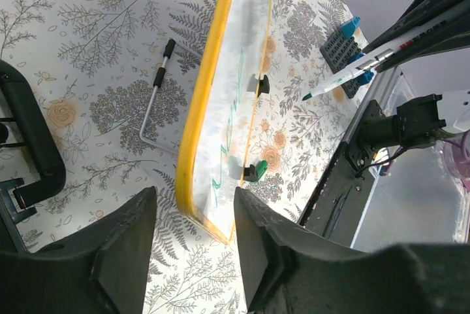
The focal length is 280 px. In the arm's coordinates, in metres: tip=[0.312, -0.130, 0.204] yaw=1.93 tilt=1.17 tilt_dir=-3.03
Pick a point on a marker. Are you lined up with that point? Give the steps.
Marker: at (414, 35)
Spot straight below the gripper: (110, 211)
Offset right in the image: about 0.124 m
Offset up in the image: about 0.104 m
Image right, in the arm's axes = (cos(yaw), sin(yaw)) = (cos(1.93), sin(1.93)) = (-0.352, 0.936)
Image up, in the arm's axes = (-sin(yaw), cos(yaw)) = (-0.936, -0.352)
Move = offset right * image right + offset up * image up = 0.124 * (-0.352, 0.936) + 0.104 * (-0.936, -0.352) = (-0.141, 0.079) m
New position = tip + move = (0.312, -0.130) + (-0.141, 0.079) = (0.171, -0.051) m
Length of the move = sqrt((-0.141)^2 + 0.079^2) = 0.162 m
Lined up (within 0.02 m)? 0.162 >= 0.02, so no
